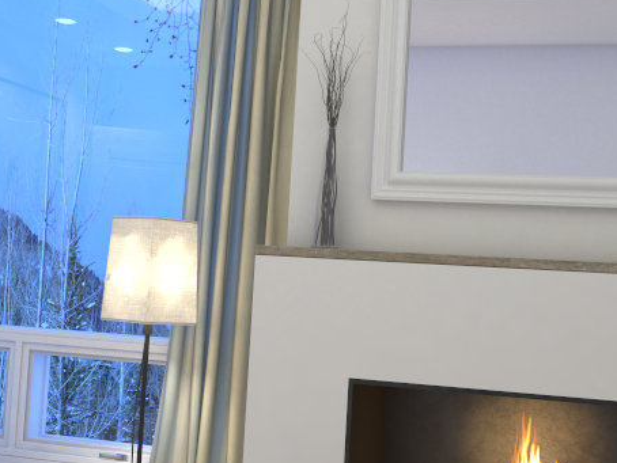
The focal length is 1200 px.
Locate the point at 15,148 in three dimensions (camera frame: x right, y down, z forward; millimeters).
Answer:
(-1061, -300, 4299)

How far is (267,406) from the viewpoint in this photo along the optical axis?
11.1ft

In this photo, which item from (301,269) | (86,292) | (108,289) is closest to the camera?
(301,269)

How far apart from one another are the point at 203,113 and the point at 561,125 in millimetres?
1211

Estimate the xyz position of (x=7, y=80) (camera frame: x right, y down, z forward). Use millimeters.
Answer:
(-1099, -551, 4325)

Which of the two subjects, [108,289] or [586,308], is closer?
[586,308]

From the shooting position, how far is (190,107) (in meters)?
4.12

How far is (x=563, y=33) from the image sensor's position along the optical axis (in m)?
3.32

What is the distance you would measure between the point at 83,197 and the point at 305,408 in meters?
1.31

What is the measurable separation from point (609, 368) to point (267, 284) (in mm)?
947

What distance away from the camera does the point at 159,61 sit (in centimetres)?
416

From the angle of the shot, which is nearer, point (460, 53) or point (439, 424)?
point (460, 53)

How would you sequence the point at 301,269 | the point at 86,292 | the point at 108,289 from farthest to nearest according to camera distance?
the point at 86,292 → the point at 108,289 → the point at 301,269

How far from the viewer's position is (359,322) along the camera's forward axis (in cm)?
333

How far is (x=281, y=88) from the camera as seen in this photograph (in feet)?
12.7

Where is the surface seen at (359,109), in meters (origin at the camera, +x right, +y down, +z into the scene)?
(0.15, -0.35, 3.48)

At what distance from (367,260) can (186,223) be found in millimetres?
629

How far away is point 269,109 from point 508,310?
3.65 ft

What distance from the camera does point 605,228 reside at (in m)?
3.27

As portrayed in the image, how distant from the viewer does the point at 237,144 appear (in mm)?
3909

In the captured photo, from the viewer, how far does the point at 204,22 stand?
3.95 meters

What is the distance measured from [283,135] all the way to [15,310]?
1197mm

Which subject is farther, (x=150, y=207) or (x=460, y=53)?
(x=150, y=207)
